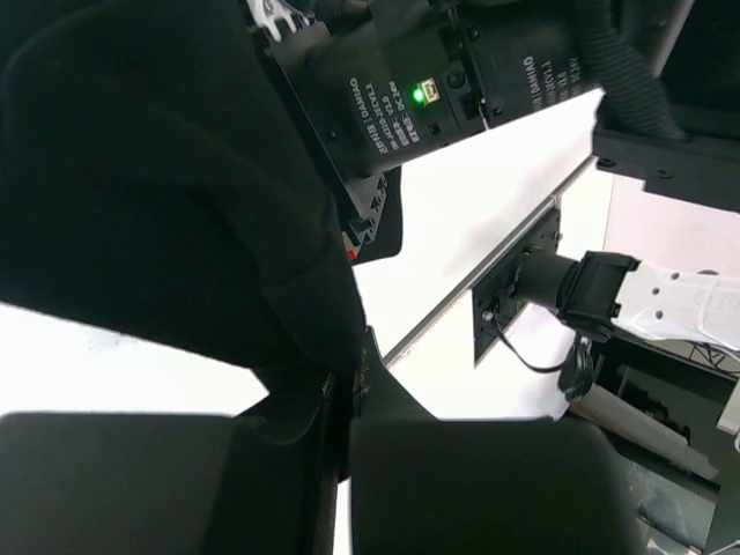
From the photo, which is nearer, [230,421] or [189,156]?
[230,421]

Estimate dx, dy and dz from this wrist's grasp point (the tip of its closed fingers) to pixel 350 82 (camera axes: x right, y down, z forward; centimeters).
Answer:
(-0.1, -8.7, 1.0)

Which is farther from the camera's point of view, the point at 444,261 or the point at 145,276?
the point at 444,261

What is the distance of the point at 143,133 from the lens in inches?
3.82

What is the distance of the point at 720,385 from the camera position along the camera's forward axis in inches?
117.34

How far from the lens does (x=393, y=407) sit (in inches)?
3.28

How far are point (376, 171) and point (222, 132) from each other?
0.291 ft

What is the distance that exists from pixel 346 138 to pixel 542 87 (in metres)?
0.071

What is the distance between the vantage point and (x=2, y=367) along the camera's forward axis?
0.629ft

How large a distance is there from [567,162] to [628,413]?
151.76 inches

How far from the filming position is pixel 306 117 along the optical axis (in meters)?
0.162

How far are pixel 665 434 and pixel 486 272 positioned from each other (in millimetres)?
3971

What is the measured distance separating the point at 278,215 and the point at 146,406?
7.58 inches

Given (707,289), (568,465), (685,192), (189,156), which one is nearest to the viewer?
(568,465)

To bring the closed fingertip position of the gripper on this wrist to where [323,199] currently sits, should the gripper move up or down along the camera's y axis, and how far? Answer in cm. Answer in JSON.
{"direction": "up", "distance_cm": 3.8}

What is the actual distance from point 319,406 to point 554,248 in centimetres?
57.7

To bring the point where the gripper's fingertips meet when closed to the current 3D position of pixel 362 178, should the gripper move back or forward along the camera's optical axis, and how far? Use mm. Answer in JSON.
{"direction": "forward", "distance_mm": 35}

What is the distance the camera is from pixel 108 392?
22.9cm

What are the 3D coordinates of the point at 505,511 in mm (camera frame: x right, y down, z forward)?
(9, 15, 29)

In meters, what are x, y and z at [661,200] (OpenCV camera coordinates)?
(0.436, -0.121, 0.671)

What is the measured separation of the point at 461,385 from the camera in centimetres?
53.5

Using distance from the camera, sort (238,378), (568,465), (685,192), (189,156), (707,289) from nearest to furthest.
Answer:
1. (568,465)
2. (189,156)
3. (685,192)
4. (238,378)
5. (707,289)

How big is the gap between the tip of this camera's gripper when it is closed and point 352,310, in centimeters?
2.3

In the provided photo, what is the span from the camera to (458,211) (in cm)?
41.8

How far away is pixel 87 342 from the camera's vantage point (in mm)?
214

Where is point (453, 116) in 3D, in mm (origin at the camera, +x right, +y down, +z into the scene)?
(30, -59, 161)

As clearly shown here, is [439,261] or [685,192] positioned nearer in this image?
[685,192]
